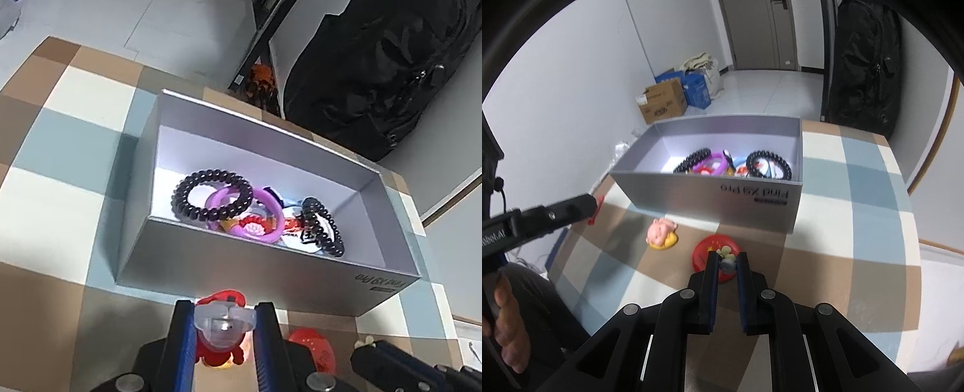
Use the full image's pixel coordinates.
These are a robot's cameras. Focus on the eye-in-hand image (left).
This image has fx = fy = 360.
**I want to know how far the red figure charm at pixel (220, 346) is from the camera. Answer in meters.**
~0.113 meters

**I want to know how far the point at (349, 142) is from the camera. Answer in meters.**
~0.577 meters

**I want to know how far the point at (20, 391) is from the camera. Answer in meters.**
~0.121 meters

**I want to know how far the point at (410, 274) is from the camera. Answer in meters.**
~0.210 meters

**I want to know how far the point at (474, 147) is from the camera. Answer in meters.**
~0.453 meters

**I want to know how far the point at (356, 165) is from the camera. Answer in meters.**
~0.265 meters

